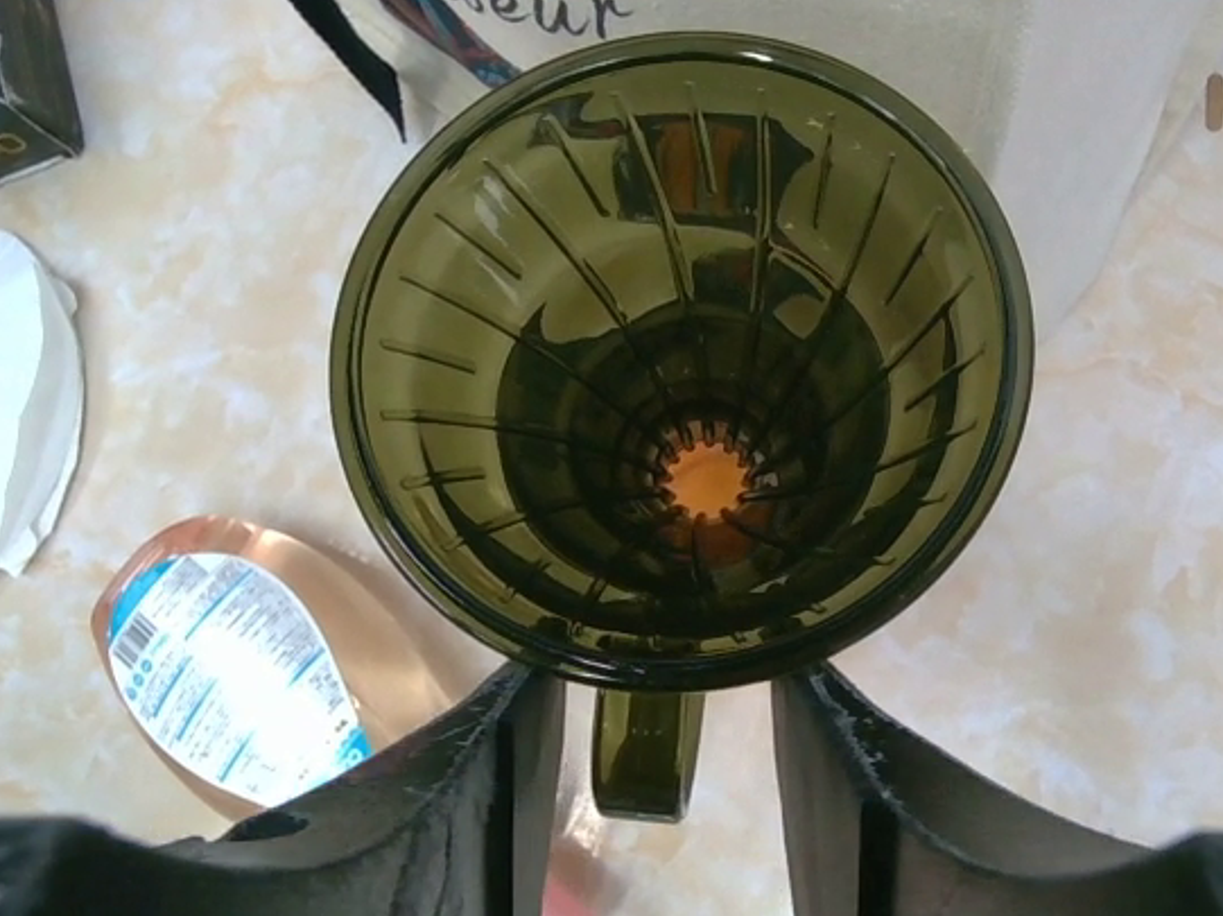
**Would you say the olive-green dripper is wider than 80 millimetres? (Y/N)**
Y

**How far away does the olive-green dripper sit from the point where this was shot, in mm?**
186 millimetres.

